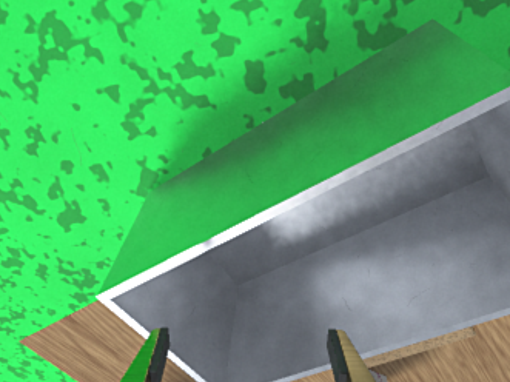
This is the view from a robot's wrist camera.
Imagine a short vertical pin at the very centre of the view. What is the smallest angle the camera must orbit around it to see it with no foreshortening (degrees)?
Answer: 57
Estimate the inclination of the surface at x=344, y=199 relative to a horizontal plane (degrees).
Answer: 0
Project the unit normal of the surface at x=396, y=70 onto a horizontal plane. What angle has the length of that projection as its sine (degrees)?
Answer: 90
